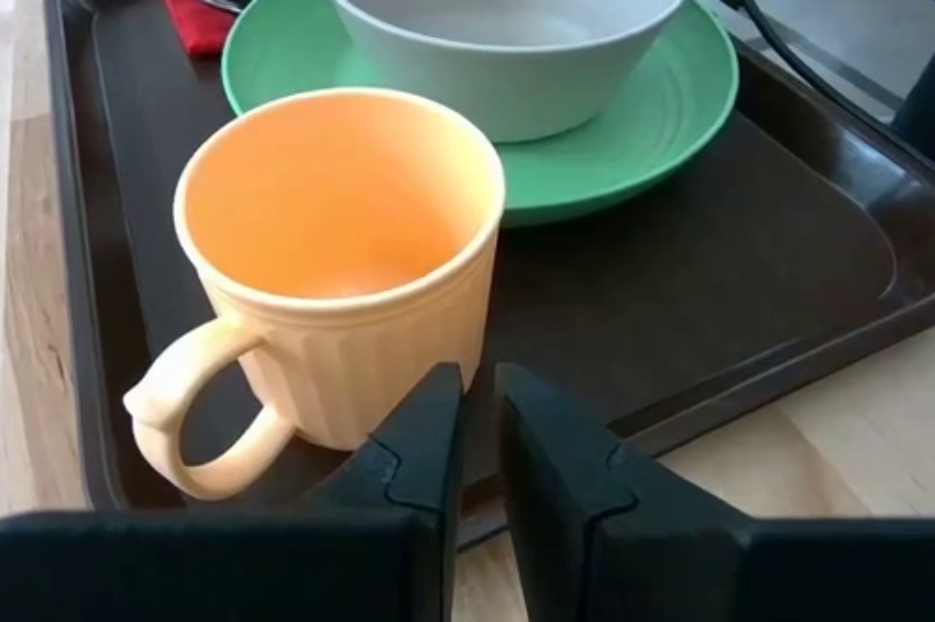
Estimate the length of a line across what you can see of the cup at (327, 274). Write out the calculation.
Actual size: about 11.2 cm
Endpoints: (286, 442), (374, 89)
Size in pixels = sqrt((374 - 286)^2 + (442 - 89)^2) = 364 px
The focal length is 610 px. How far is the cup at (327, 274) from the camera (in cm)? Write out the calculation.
Distance = focal length * actual size / size in pixels = 610 * 11.2 / 364 = 18.8 cm
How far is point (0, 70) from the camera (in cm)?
37.2
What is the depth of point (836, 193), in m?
0.29
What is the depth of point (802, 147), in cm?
30.4
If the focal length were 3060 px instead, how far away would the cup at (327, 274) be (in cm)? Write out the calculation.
Distance = focal length * actual size / size in pixels = 3060 * 11.2 / 364 = 94.2 cm
